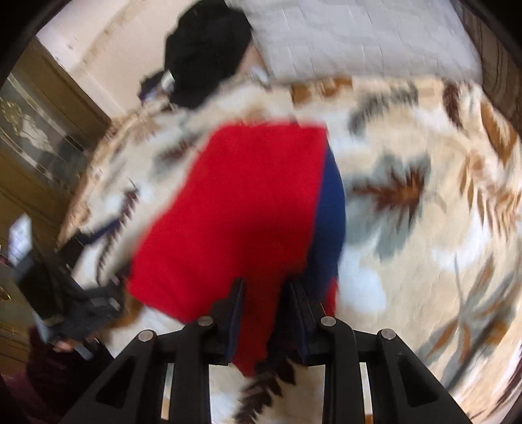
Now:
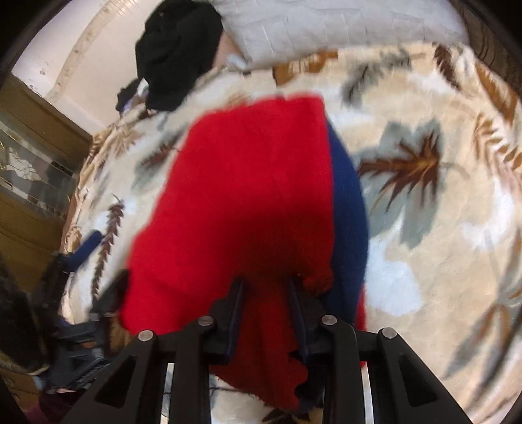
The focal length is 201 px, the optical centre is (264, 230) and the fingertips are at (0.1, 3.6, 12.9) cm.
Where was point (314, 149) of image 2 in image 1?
[311, 173]
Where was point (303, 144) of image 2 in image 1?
[303, 168]
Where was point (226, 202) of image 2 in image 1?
[236, 207]
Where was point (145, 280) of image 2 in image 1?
[154, 265]
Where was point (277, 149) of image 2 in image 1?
[282, 169]
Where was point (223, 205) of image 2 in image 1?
[234, 209]
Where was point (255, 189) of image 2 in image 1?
[260, 199]
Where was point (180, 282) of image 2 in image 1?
[185, 270]
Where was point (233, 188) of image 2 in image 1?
[243, 196]
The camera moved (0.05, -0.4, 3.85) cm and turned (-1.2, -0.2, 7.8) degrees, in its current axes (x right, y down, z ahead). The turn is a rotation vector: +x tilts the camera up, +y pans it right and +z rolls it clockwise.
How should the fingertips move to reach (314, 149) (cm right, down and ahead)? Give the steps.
Same point in image 1: (311, 173)
Lens distortion: too large to triangulate
Depth by eye ~ 13.1 cm
Right of the camera ~ 3.6 cm
Down from the camera ~ -5.7 cm
From the fingertips = (right, down, depth) - fingertips = (3.6, -5.7, 13.1) - (0.1, 3.6, 12.9) = (3.5, -9.3, 0.2) cm
Would closing now pinch that exact spot? no
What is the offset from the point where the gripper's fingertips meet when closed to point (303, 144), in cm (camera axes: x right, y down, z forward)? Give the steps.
Same point in image 1: (303, 168)
Lens distortion: too large to triangulate
Depth by eye ~ 13.6 cm
Right of the camera ~ 2.8 cm
Down from the camera ~ -6.3 cm
From the fingertips = (right, down, depth) - fingertips = (2.8, -6.3, 13.6) - (0.1, 3.6, 12.9) = (2.7, -9.9, 0.7) cm
Would closing now pinch that exact spot? no
